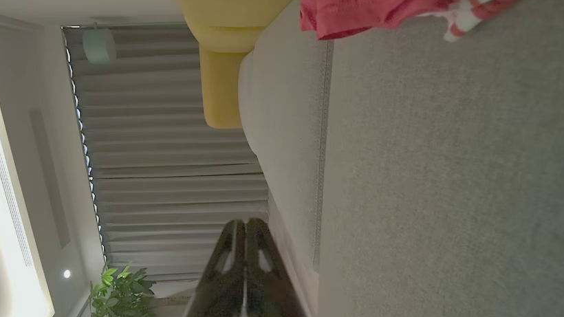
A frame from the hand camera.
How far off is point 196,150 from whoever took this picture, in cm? 368.7 centimetres
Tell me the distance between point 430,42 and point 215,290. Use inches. 7.2 inches
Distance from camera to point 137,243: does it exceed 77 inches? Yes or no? yes
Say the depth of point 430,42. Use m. 0.199 metres
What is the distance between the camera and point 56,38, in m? 3.194 metres
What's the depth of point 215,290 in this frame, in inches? 2.8 inches
